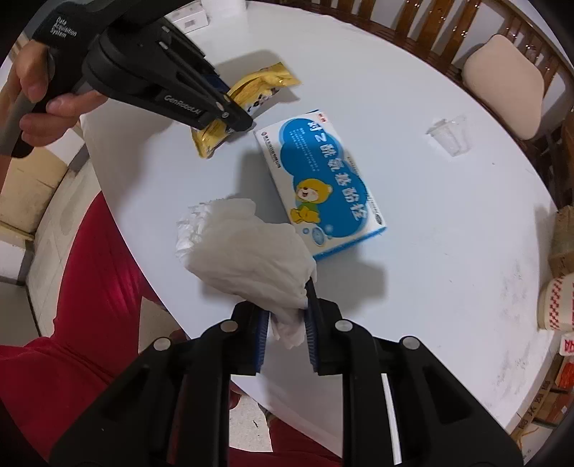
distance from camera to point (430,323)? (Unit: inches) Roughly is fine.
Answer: The distance from the camera to point (430,323) is 5 in.
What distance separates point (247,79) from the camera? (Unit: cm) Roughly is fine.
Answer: Point (247,79) lies at roughly 14 cm from the camera.
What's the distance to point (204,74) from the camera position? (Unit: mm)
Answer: In this image, the depth of point (204,74) is roughly 134 mm.
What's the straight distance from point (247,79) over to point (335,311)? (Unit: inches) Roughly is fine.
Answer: Point (247,79) and point (335,311) sit about 7 in from each other.
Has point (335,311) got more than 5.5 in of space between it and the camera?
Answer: no
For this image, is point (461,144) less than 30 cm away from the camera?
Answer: yes
